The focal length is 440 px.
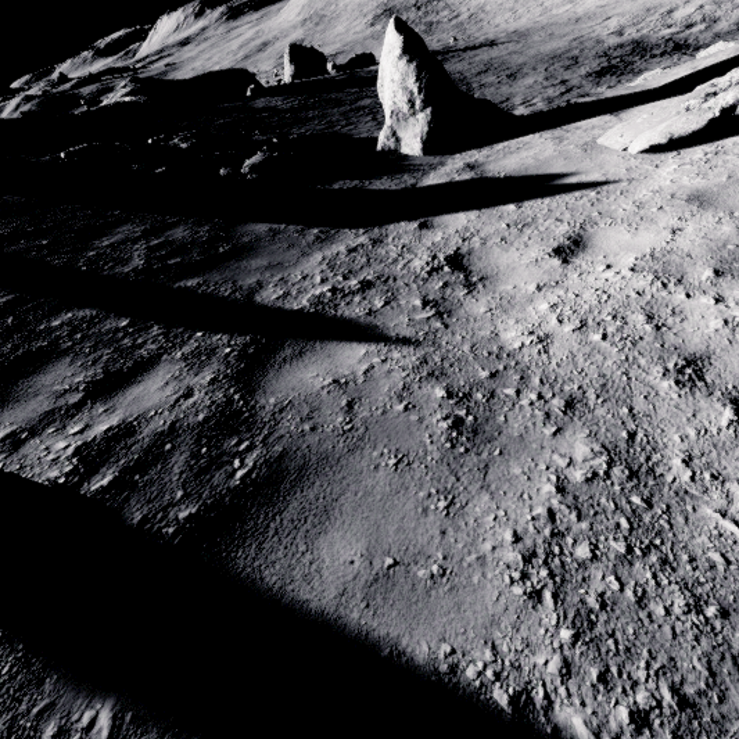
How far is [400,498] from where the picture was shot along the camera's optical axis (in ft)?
7.50

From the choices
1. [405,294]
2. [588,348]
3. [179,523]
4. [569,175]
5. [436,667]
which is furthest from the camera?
[569,175]

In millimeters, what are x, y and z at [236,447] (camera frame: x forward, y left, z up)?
(2679, 819, -469)

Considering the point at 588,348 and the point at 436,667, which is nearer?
the point at 436,667

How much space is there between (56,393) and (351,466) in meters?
2.55

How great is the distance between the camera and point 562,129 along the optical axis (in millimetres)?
8288

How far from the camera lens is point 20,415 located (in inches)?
124

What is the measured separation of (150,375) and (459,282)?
2.85 m

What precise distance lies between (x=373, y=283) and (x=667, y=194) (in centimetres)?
300

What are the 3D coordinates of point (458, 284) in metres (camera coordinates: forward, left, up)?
(4.18, -0.82, 0.80)

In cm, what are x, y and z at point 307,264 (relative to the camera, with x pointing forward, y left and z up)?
(524, 76, 127)

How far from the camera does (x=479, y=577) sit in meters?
1.94

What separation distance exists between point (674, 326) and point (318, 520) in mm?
2512

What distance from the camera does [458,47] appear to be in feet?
104

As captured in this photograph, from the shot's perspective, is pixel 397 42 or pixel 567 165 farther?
pixel 397 42

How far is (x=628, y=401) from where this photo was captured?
2613 mm

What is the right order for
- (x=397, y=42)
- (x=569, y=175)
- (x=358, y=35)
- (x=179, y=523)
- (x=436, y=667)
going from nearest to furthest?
(x=436, y=667) < (x=179, y=523) < (x=569, y=175) < (x=397, y=42) < (x=358, y=35)

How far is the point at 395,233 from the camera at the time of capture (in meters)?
5.71

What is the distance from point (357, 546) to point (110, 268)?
5134mm

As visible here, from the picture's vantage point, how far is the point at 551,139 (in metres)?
7.79

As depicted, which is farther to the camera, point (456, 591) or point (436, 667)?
point (456, 591)

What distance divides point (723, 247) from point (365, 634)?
11.8ft

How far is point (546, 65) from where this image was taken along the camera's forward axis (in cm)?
1981
